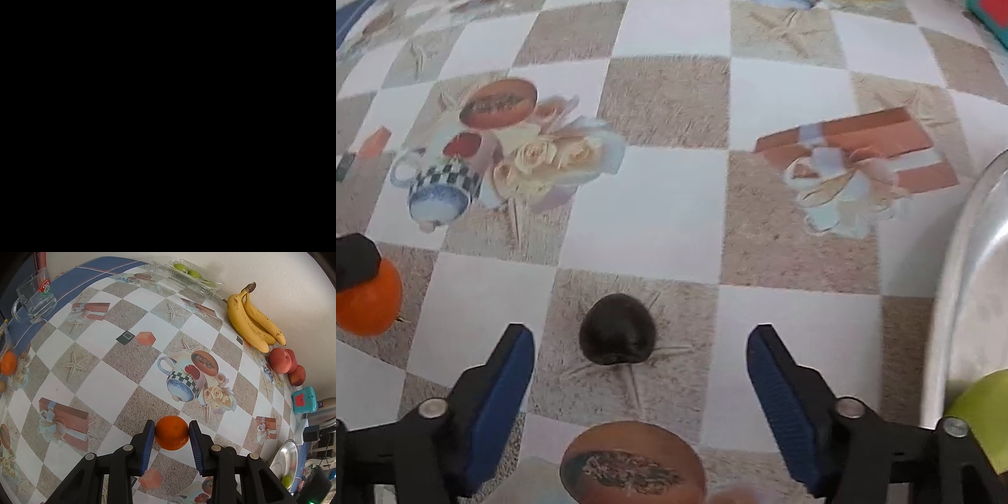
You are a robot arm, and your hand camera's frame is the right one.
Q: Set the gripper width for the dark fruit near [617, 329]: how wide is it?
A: Approximately 2.7 centimetres.
